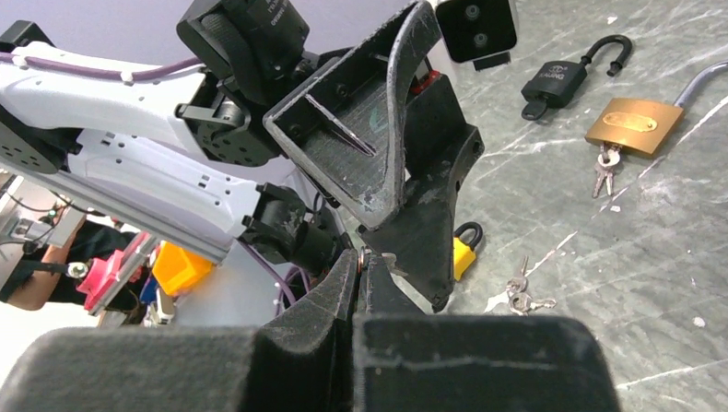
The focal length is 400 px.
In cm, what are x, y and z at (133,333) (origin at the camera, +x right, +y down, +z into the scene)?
(-1.9, 1.1, 3.4)

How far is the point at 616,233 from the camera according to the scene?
336mm

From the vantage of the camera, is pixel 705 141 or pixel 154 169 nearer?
pixel 705 141

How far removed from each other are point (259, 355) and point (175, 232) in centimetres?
84.5

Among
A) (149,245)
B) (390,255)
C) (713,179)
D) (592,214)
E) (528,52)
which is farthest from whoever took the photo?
(149,245)

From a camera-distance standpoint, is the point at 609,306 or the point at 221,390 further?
the point at 609,306

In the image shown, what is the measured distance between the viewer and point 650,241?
315mm

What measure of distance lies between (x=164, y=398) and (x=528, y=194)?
0.43 m

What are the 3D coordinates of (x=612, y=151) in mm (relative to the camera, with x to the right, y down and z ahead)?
(237, -52, 370)

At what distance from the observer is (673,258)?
0.30 meters

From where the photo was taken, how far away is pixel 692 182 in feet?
1.03

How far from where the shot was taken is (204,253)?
0.84 m

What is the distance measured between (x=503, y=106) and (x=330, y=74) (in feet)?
1.26

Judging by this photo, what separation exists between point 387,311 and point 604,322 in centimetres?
30.0

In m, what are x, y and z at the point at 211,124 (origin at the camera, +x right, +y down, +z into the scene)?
(-0.117, -0.062, 0.312)

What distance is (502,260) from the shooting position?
0.40m

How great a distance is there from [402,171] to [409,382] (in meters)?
0.13

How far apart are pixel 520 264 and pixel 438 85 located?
0.752 feet

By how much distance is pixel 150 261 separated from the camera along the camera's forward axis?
128.2cm

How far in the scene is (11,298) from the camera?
125.7 centimetres

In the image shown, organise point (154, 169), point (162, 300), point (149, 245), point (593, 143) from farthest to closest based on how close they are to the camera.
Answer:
point (149, 245) > point (162, 300) > point (154, 169) > point (593, 143)

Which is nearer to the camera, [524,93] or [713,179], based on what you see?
[713,179]

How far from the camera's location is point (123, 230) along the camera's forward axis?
154.7 cm
